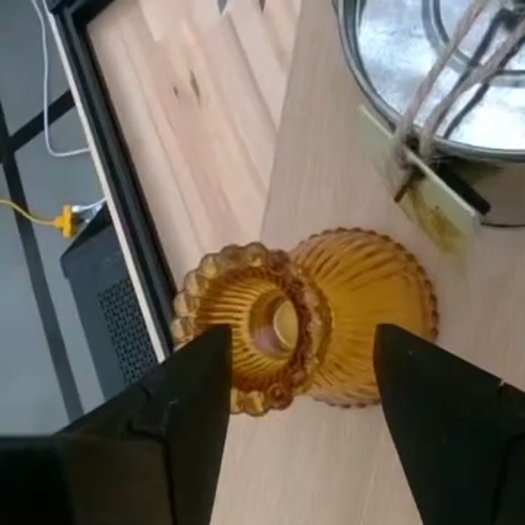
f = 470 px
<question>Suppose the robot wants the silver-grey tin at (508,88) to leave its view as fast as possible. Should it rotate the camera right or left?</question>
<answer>Left</answer>
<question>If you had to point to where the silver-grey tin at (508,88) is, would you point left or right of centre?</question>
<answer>Right</answer>
